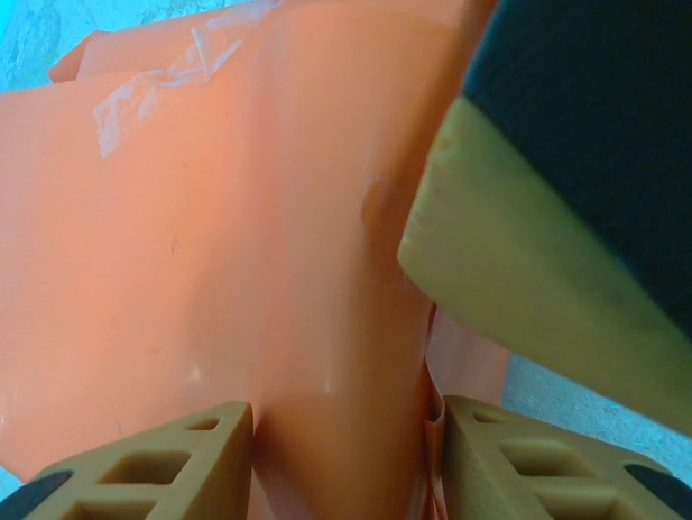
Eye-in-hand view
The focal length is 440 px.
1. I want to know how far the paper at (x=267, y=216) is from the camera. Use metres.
I'd say 0.095 m.
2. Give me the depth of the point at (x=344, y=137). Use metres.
The camera is 0.082 m from the point at (x=344, y=137).
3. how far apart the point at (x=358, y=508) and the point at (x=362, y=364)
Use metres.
Around 0.025 m, point to point.
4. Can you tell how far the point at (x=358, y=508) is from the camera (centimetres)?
Somewhere near 7.6 cm.
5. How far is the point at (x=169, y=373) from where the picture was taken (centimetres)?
I'd estimate 10.7 cm.
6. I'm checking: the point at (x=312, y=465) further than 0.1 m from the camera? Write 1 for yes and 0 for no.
0
